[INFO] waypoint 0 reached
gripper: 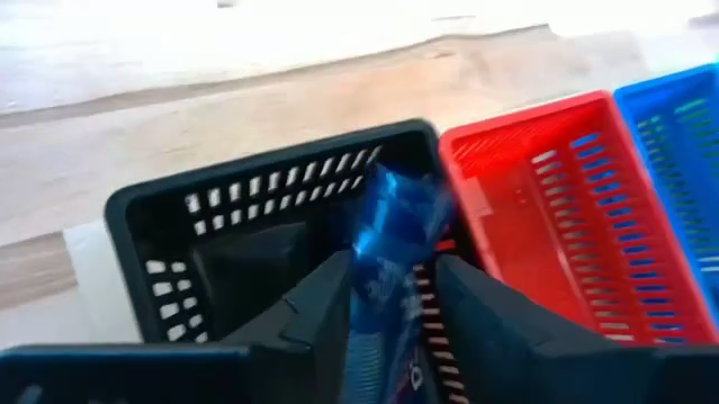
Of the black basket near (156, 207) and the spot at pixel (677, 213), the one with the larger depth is the spot at pixel (677, 213).
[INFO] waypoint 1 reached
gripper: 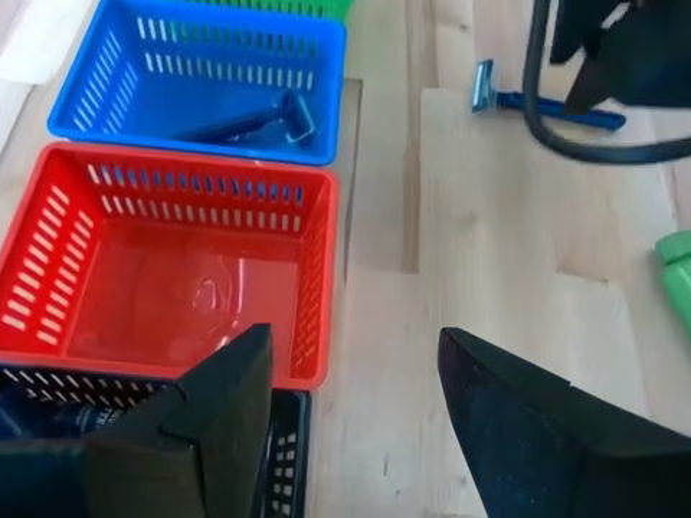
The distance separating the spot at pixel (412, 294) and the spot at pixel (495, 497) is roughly 20.2 cm.
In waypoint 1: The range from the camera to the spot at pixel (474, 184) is 32.4 cm.
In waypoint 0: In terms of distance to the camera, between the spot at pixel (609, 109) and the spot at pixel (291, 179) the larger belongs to the spot at pixel (609, 109).
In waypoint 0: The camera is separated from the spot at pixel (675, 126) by 24.4 cm.
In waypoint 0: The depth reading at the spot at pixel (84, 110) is 15.1 cm.
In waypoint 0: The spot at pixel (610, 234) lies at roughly 19.2 cm from the camera.
